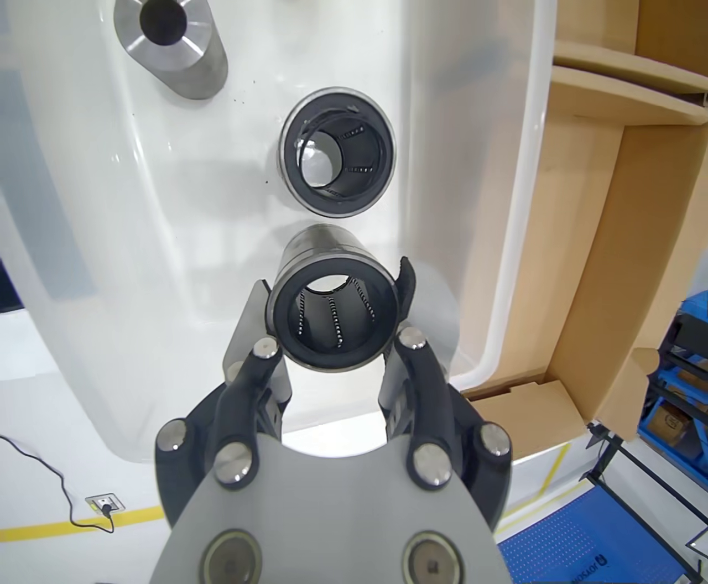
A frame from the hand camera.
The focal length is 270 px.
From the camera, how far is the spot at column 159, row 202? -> Estimated at 16.4cm.
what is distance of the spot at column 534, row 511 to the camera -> About 213.9cm from the camera.
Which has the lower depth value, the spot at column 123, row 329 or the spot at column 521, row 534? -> Should be the spot at column 123, row 329.
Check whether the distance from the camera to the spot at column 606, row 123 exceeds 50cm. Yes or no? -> no
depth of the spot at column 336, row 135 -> About 16.2cm.
